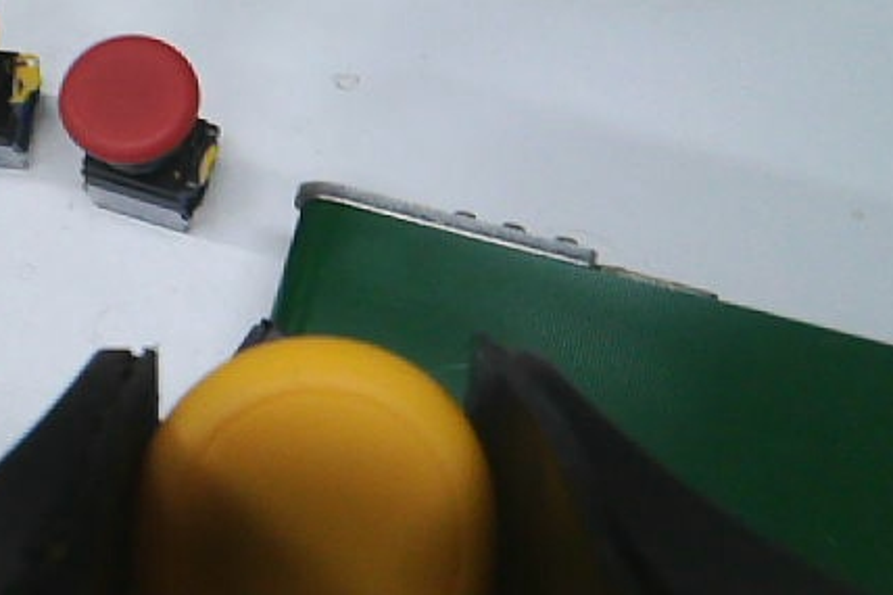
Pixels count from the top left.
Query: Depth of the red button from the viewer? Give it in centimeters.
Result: Approx. 27.5 cm.
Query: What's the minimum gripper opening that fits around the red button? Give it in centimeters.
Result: Approx. 3.7 cm.
